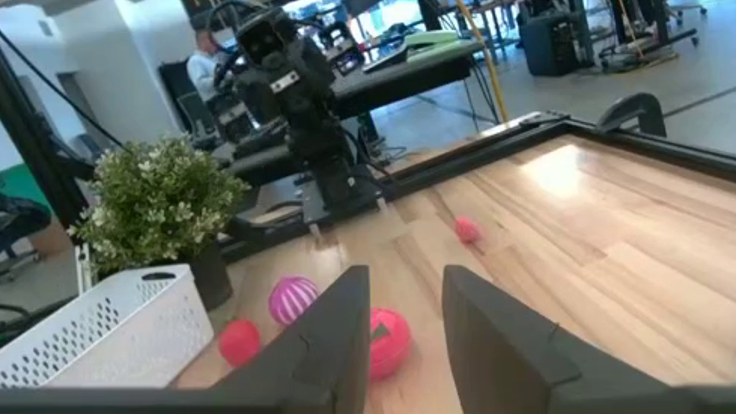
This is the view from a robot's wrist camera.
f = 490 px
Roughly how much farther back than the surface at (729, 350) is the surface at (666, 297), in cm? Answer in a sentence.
The camera's distance to the surface at (666, 297) is greater than its distance to the surface at (729, 350) by 6.0 centimeters.
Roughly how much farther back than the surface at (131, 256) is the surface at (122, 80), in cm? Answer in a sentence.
The camera's distance to the surface at (122, 80) is greater than its distance to the surface at (131, 256) by 458.9 centimeters.
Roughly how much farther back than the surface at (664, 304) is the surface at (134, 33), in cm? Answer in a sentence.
The camera's distance to the surface at (134, 33) is greater than its distance to the surface at (664, 304) by 473.7 centimeters.
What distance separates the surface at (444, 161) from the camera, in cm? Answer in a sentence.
The distance between the lens and the surface at (444, 161) is 79.1 centimeters.
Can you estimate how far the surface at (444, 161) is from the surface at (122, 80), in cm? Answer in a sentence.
The straight-line distance between the surface at (122, 80) and the surface at (444, 161) is 528.2 centimeters.
